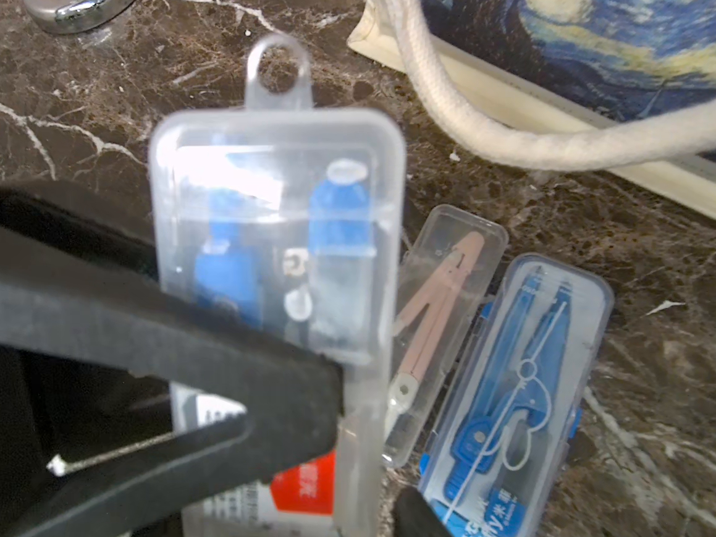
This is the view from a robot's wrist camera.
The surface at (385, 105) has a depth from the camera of 12.2 in.
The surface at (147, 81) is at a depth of 13.3 in.
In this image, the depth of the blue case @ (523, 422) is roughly 8.4 in.
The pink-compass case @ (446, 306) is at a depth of 9.6 in.
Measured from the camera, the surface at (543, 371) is 8.8 in away.
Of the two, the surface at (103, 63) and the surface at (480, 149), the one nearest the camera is the surface at (480, 149).
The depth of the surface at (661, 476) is 8.6 in.
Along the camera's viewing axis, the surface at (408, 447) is 8.6 in out.
